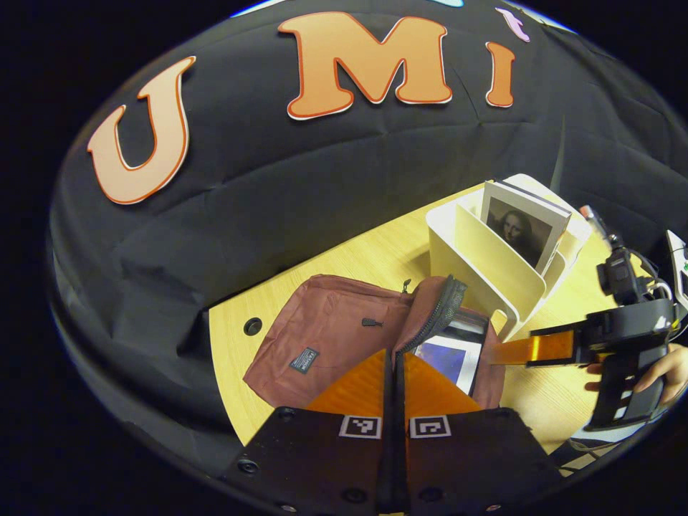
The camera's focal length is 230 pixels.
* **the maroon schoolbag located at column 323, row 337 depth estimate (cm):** 37
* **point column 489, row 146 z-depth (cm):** 57
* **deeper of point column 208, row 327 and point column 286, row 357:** point column 208, row 327
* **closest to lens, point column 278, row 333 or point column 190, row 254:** point column 278, row 333
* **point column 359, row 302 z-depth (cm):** 39
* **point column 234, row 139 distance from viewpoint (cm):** 32
